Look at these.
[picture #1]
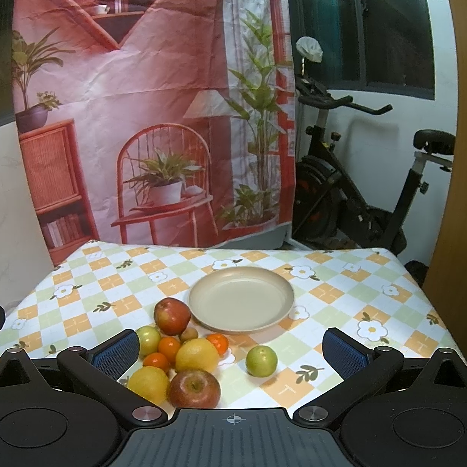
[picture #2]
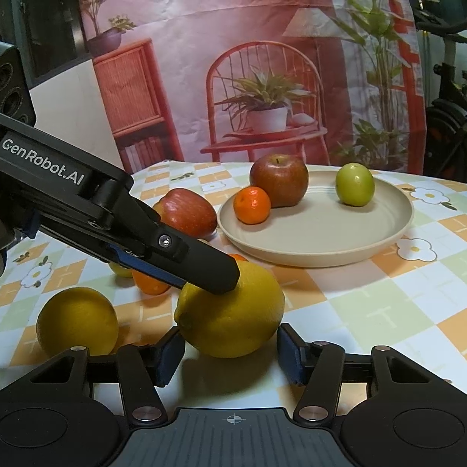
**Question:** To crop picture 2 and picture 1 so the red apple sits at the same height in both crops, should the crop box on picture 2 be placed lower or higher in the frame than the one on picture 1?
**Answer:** higher

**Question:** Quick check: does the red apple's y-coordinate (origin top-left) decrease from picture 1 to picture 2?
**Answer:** yes

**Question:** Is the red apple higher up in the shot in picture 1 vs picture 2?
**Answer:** no

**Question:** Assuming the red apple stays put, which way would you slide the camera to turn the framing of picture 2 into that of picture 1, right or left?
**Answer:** right

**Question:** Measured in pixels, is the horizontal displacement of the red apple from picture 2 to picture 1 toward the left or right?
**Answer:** left

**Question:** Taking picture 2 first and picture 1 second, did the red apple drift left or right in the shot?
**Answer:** left

